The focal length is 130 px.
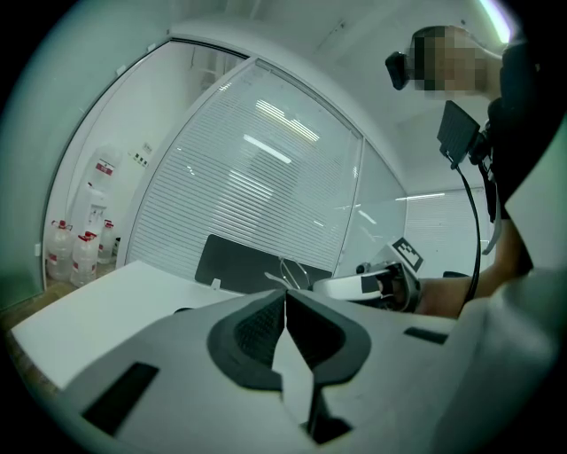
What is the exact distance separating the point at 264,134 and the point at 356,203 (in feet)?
2.843

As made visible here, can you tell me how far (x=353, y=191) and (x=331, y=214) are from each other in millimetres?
340

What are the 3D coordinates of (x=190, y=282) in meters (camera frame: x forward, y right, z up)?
(0.513, -0.424, -0.256)

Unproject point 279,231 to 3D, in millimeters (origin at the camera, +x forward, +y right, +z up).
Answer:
(725, -25, -30)

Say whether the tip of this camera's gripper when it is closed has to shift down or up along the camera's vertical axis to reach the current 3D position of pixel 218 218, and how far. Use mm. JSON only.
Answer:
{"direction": "up", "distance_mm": 90}

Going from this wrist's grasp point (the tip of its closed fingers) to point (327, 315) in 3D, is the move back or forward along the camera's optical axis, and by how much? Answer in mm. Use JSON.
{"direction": "back", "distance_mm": 45}

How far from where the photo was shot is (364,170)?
1.106 meters

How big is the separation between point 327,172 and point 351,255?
2.193ft

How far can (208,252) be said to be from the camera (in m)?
0.541

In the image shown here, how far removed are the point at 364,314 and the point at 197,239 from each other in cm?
65.7

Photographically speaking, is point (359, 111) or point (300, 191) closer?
point (300, 191)

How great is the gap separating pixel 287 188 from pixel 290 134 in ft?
1.237

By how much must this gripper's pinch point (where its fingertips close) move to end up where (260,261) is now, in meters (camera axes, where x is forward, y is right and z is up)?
(0.535, -0.127, -0.119)

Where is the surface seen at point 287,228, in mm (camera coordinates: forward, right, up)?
(748, 19, -11)

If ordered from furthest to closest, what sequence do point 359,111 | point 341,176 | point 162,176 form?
point 359,111 > point 341,176 > point 162,176

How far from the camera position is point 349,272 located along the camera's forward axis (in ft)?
3.228

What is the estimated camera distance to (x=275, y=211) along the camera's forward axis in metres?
0.718

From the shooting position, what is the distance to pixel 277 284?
2.253ft

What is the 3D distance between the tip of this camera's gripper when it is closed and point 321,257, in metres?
0.795

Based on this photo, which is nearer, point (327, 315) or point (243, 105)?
point (327, 315)

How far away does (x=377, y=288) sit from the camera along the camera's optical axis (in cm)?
12.5

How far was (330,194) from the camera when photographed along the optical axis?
2.945 feet

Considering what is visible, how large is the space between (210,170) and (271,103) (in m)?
0.631

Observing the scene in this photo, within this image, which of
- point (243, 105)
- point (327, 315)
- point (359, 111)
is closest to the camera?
point (327, 315)

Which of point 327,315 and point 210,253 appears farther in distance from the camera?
point 210,253

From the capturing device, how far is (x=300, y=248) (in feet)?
2.571

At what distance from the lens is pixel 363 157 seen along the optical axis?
3.643 feet
